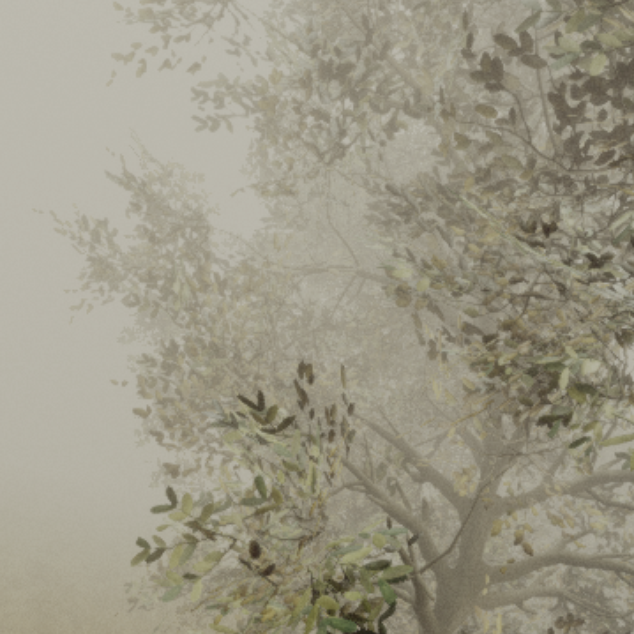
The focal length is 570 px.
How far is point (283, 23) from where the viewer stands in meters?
10.2

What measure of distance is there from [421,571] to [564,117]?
4842 millimetres

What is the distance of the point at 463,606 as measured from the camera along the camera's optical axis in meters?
7.57

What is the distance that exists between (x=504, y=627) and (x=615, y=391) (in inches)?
264

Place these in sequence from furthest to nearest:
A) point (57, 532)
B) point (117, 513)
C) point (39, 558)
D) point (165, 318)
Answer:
point (117, 513) → point (57, 532) → point (39, 558) → point (165, 318)

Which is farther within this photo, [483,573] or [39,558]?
[39,558]

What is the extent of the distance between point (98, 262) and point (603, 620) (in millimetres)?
11431

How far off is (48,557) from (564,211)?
21.5 m

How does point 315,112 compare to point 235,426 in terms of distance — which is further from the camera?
point 315,112

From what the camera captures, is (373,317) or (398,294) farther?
(373,317)

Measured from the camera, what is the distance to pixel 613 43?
3.33 m

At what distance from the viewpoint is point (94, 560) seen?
844 inches

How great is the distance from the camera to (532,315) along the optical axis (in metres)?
4.23

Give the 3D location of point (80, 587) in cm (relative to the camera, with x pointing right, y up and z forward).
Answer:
(-736, -854, 1725)

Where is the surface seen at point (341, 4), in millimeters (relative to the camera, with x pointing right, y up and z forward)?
(324, 3335, 6828)

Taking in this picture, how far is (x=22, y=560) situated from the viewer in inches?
777

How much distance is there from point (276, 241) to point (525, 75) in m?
5.19

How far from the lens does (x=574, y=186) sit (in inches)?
207

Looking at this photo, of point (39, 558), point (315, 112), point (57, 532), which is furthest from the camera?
point (57, 532)

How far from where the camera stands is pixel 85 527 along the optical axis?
3145cm
